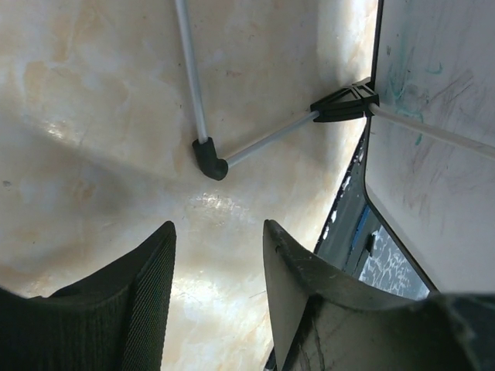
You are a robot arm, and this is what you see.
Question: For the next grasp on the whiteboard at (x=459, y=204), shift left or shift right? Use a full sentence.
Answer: With respect to the fingers, the whiteboard at (x=459, y=204) is located on the right.

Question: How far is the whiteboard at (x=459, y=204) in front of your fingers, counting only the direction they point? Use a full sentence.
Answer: Along the gripper's pointing direction, the whiteboard at (x=459, y=204) lies ahead of the fingertips by 1.2 centimetres.

